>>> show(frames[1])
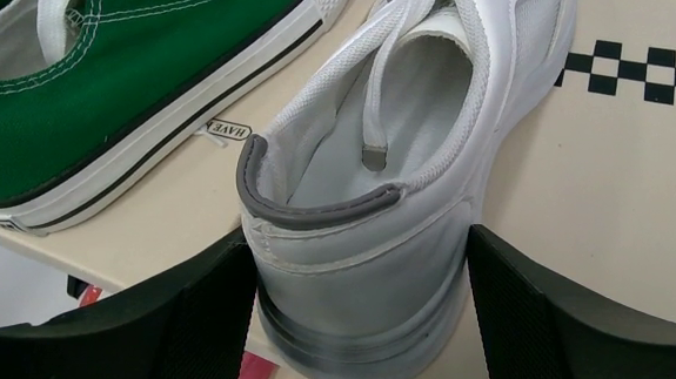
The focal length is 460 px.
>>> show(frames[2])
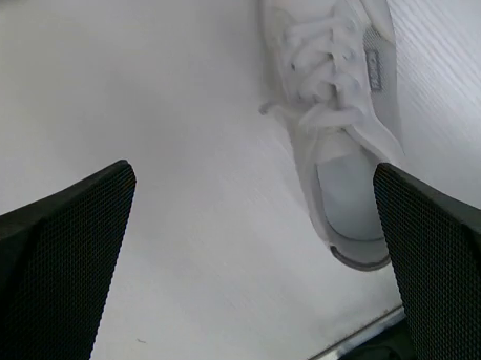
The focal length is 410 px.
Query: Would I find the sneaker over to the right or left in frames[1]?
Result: left
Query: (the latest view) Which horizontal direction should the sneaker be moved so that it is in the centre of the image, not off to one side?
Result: left
